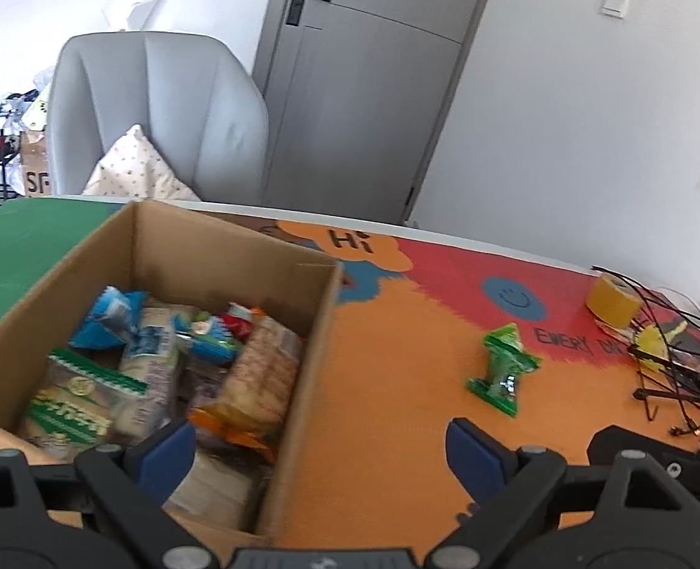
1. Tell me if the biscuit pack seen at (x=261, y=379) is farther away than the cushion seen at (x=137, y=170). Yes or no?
no
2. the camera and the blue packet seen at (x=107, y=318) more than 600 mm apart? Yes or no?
no
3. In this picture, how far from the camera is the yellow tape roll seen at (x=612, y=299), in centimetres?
about 58.1 cm
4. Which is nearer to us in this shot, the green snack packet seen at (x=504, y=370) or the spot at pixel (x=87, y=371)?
the spot at pixel (x=87, y=371)
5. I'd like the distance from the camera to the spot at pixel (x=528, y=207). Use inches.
about 55.1 in
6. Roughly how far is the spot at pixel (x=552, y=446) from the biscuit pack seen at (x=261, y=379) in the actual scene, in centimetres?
about 27.4 cm
